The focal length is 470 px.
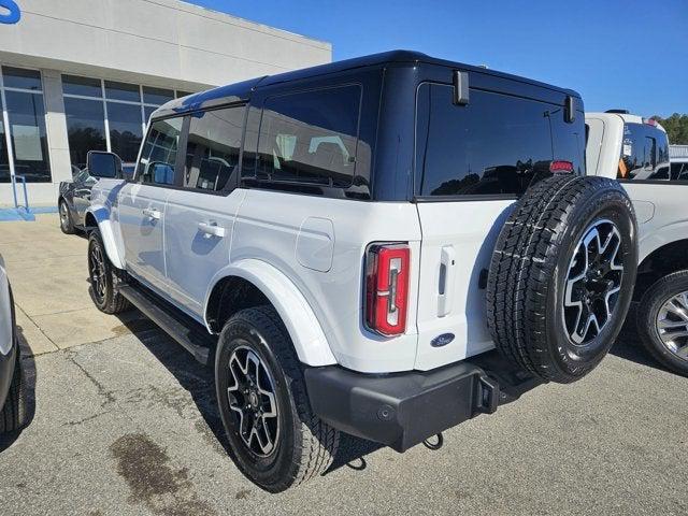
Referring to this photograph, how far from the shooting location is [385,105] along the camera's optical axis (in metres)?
1.89

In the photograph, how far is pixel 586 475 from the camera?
2537mm

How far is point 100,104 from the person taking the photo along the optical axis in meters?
14.4

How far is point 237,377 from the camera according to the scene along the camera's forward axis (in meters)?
2.49

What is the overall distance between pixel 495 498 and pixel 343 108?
204 centimetres

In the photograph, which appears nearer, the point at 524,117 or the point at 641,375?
the point at 524,117

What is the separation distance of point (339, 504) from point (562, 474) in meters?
1.24

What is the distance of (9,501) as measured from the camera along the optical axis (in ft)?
7.45

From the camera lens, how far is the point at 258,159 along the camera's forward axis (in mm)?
2518

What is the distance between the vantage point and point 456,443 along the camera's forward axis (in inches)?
111

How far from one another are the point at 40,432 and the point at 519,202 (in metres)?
3.02

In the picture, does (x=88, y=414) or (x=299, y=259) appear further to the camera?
(x=88, y=414)

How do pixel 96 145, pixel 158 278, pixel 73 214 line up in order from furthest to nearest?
pixel 96 145
pixel 73 214
pixel 158 278

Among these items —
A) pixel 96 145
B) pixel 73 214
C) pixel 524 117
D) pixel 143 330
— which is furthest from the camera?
pixel 96 145

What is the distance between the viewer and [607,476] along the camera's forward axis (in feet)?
8.30

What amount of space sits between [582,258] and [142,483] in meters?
2.43

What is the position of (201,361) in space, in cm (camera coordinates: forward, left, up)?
(277, 84, -61)

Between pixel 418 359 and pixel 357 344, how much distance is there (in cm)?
28

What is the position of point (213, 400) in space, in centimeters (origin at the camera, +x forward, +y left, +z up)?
(327, 91, -99)

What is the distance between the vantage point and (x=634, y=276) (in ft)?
7.97

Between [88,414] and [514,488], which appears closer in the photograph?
[514,488]

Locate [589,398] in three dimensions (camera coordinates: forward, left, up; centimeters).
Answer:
(339, -178, -102)

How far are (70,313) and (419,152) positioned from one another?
4543mm
